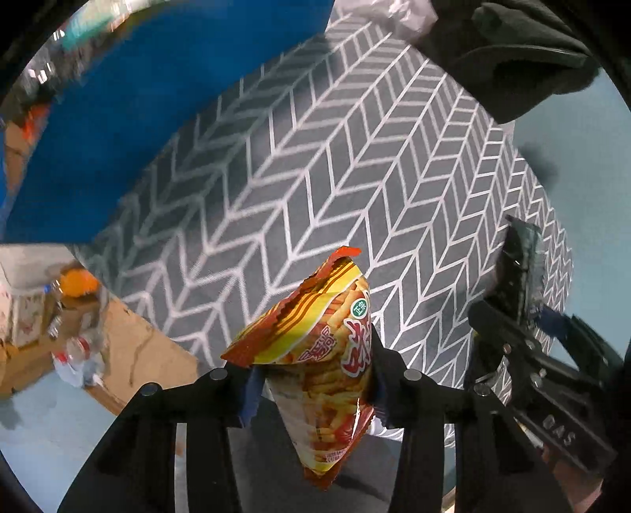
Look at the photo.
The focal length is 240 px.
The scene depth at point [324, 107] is 15.0 cm.
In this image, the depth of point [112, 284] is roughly 13.0 cm.
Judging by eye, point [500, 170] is 18.0 cm from the camera.
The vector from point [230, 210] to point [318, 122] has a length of 8.7 cm.
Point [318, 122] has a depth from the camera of 15.0 cm.
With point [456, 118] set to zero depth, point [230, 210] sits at -2.5 cm.
